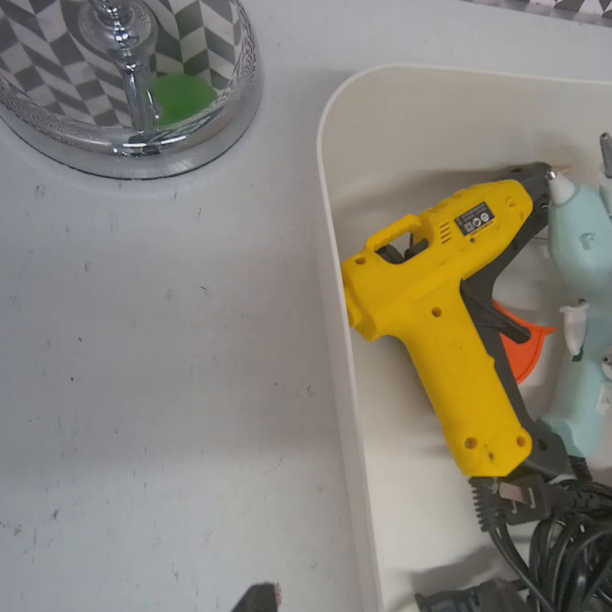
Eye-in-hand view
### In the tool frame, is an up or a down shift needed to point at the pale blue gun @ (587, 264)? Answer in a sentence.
Shift up.

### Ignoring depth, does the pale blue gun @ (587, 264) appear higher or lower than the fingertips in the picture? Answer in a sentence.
The pale blue gun @ (587, 264) is higher in the picture.

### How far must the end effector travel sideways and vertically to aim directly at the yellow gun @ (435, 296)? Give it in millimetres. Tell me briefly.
Roughly 46 mm right and 18 mm up.

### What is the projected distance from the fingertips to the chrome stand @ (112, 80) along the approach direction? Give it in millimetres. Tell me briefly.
201 mm forward.

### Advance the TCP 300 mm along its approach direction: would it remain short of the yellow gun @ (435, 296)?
no

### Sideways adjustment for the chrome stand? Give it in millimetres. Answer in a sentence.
It's 126 mm left.

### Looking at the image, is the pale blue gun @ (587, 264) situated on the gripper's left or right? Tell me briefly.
From what I can see, right.

